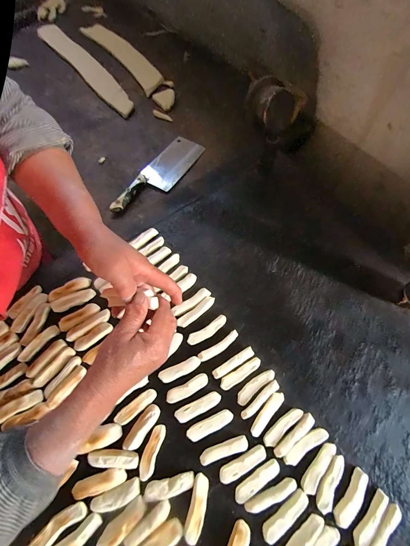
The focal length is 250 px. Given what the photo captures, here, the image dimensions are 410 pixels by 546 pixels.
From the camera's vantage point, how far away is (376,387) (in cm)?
38.8

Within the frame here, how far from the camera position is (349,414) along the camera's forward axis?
370mm

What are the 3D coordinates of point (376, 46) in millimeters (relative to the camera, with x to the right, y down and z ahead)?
(368, -487, 535)

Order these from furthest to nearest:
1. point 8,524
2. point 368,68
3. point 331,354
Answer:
point 368,68
point 331,354
point 8,524

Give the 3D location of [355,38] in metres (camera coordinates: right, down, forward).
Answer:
(0.331, -0.515, 0.548)

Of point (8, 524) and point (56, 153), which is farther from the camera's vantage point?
point (56, 153)

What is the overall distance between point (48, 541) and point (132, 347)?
0.267 meters

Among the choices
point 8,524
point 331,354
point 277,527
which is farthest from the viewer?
point 331,354

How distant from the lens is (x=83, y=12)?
1.074 m

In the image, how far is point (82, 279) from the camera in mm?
448

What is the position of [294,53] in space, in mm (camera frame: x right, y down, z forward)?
(262, -642, 729)

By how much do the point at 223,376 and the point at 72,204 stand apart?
31.5 centimetres

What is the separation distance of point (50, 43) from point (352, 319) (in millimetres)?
1320

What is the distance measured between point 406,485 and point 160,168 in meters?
0.750

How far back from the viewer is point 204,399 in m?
0.364

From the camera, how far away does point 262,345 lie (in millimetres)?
411

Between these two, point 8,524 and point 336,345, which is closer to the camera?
point 8,524

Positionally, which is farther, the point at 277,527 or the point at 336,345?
the point at 336,345

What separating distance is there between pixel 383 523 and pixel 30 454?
1.385 ft

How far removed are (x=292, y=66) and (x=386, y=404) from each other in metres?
0.922

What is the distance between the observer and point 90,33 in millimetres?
938

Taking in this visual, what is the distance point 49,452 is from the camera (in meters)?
0.237

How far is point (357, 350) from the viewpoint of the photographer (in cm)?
41.0
